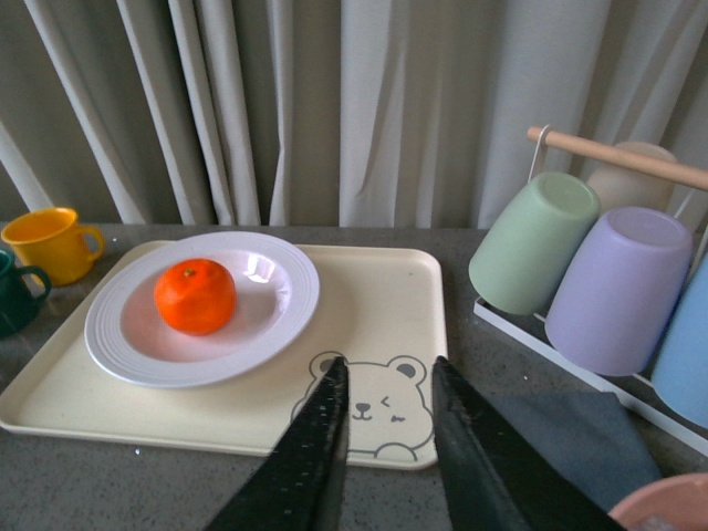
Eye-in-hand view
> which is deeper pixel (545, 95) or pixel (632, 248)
pixel (545, 95)
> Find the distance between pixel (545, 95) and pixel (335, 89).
22.1 cm
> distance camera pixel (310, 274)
45.1 cm
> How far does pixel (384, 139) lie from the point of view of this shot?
49.5 cm
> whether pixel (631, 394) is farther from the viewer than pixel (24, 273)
no
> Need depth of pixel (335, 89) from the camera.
49.1 cm
